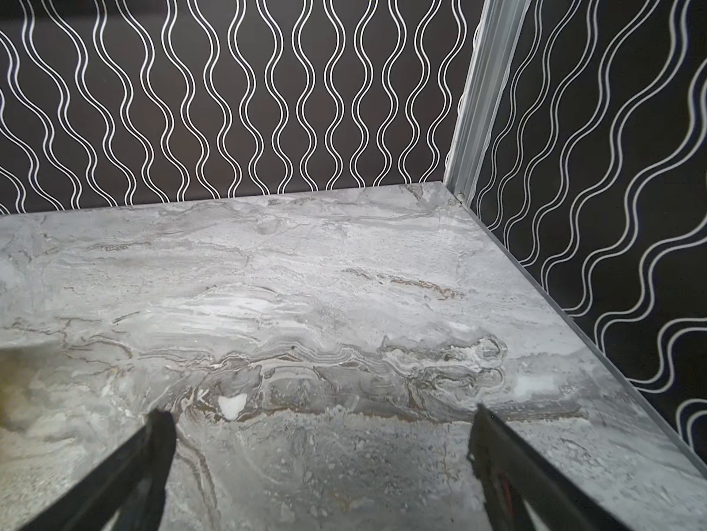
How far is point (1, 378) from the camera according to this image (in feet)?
0.703

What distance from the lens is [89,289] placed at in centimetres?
28.7

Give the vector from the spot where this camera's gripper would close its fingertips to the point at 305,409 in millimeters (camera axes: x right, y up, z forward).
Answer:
(-26, -50, 121)

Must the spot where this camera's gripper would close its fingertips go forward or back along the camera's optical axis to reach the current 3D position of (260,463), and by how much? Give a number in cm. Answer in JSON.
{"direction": "forward", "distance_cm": 9.4}

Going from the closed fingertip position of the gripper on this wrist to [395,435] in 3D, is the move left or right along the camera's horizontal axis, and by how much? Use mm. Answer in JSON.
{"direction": "right", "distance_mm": 37}

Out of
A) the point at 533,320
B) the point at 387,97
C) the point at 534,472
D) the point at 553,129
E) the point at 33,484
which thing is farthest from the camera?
the point at 387,97

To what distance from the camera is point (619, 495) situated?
193 millimetres

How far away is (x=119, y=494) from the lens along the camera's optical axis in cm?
6.5

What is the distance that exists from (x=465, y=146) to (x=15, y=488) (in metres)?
0.593

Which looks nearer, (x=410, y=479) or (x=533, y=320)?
(x=410, y=479)

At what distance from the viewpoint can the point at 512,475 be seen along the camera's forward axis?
8.1 cm

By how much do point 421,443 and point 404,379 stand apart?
0.141 ft

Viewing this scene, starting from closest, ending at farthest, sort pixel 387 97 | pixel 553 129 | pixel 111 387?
pixel 111 387 < pixel 553 129 < pixel 387 97

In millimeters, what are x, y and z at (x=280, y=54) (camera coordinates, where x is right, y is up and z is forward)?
(-98, 262, 381)

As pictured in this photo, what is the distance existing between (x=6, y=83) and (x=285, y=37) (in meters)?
0.367

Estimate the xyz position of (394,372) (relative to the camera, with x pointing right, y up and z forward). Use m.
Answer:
(0.031, -0.079, 0.241)

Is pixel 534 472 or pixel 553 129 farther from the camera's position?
pixel 553 129

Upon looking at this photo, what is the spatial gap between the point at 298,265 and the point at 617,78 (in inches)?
13.26

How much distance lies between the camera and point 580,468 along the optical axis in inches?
7.95

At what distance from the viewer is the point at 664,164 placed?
25.6 centimetres

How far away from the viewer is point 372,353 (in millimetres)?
253

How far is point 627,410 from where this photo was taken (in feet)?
0.759

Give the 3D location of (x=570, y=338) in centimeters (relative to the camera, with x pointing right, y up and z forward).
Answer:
(18.4, -5.8, 27.5)

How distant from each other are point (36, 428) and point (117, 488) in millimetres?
222

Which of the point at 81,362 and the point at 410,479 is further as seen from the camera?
the point at 81,362

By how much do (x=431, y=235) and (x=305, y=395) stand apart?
0.794ft

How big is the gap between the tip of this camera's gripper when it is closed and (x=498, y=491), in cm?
5.2
